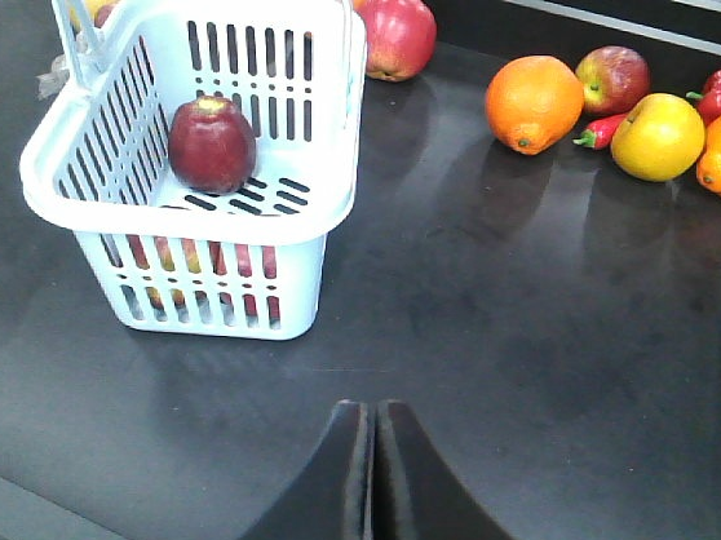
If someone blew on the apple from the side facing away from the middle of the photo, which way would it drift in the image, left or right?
right
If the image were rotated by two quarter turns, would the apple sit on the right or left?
right
